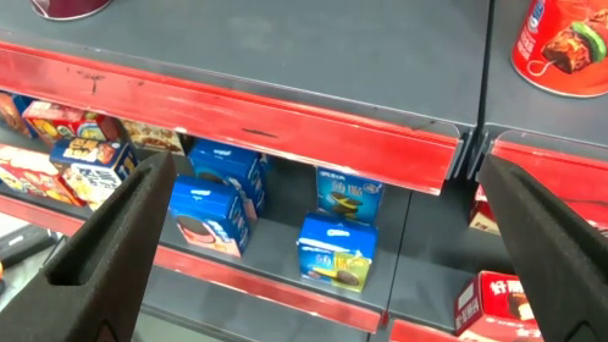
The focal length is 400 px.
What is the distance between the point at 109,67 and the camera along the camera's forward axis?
288mm

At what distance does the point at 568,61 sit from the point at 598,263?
0.19 meters

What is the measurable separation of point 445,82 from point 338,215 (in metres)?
0.41

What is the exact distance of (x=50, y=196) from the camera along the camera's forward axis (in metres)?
0.70

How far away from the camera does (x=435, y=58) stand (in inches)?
10.89

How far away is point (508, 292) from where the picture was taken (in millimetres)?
481

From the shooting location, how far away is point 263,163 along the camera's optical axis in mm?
663

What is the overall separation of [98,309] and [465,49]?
279 millimetres

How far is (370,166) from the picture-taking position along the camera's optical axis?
267 millimetres

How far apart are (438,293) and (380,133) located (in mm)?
430

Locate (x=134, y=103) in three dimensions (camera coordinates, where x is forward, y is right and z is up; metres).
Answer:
(0.298, -0.127, 0.051)

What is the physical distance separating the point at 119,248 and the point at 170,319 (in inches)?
44.75

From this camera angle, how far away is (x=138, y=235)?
9.5 centimetres

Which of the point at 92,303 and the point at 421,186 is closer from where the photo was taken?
the point at 92,303

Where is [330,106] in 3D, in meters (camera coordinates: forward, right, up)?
(0.262, 0.017, 0.042)

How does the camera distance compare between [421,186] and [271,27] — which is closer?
[421,186]

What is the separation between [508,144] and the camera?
0.23 metres

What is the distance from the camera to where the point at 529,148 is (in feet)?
0.76

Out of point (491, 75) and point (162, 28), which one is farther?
point (162, 28)

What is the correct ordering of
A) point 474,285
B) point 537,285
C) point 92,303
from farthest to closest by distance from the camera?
point 474,285
point 537,285
point 92,303

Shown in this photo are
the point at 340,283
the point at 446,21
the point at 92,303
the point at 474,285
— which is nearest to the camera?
the point at 92,303

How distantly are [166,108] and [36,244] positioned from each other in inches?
47.41

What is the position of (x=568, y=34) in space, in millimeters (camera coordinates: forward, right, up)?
(223, 147, 76)
